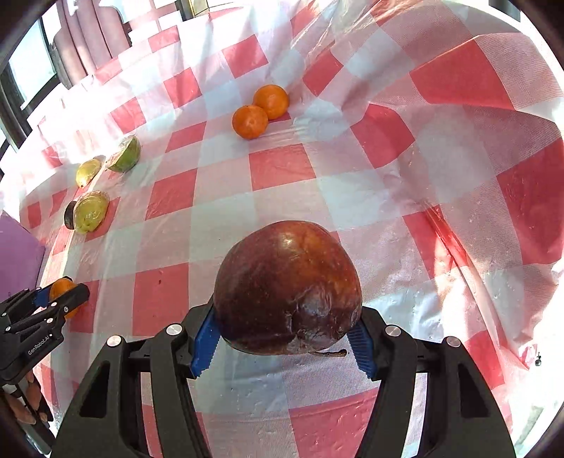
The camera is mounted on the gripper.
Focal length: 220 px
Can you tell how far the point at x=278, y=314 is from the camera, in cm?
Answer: 6.6 cm.
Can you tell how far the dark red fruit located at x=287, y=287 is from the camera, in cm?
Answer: 6.8 cm.
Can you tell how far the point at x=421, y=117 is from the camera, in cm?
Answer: 11.6 cm.
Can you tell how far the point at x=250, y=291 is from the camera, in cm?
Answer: 7.3 cm.
